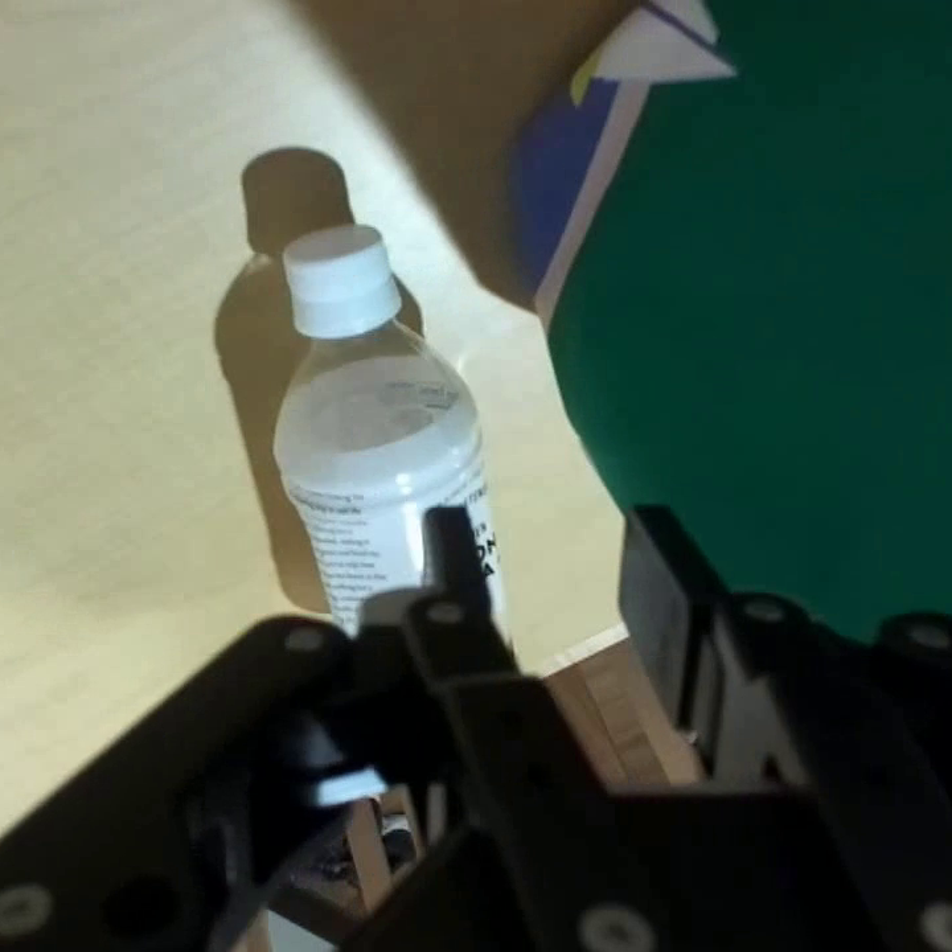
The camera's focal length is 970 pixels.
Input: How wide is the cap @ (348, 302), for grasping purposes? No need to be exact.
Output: 29 mm.
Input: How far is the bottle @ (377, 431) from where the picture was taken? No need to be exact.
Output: 264 mm.
